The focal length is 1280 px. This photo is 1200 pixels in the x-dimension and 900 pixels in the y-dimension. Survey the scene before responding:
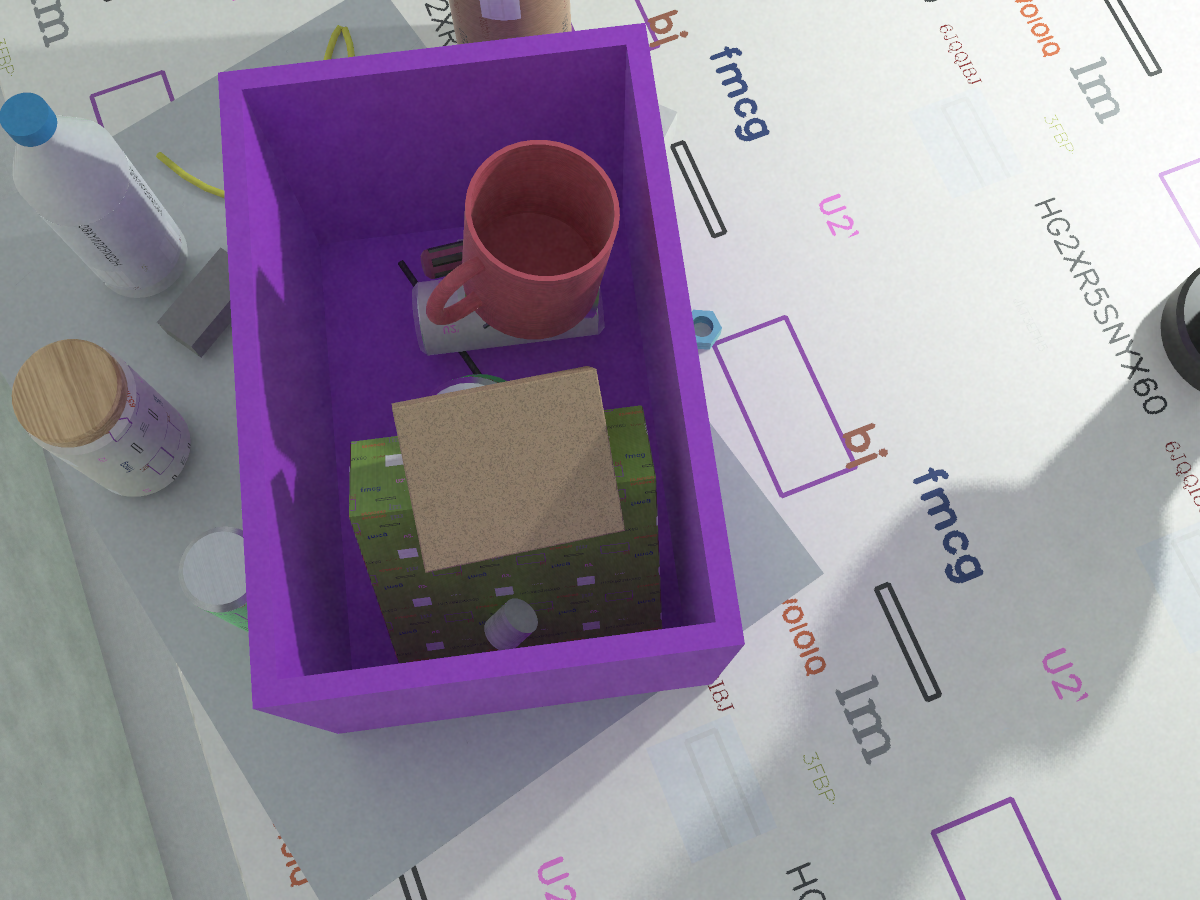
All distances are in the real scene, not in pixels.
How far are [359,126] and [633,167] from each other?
17.9cm

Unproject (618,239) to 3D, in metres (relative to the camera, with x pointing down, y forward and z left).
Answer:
(-0.161, 0.976, -0.014)

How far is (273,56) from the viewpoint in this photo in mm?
1024

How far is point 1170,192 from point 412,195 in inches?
22.82

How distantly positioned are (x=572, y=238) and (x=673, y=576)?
252mm

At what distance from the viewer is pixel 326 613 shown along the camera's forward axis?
2.704ft

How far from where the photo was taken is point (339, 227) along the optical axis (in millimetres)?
954

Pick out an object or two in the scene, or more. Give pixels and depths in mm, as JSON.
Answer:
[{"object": "mug", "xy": [532, 233], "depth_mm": 810}, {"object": "cylinder", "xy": [511, 624], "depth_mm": 798}]

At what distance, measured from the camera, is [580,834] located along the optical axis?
0.861m

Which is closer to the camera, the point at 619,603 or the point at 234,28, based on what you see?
the point at 619,603

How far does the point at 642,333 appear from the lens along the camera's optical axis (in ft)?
3.081

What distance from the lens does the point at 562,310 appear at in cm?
75.7

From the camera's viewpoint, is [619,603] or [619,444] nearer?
[619,444]

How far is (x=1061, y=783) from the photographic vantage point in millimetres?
868

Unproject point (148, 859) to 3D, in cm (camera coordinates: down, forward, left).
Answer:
(47.3, 147.7, 52.1)

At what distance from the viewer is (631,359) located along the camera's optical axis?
94.9 cm

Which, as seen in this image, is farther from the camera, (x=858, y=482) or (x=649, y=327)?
(x=858, y=482)

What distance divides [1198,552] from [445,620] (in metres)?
0.534
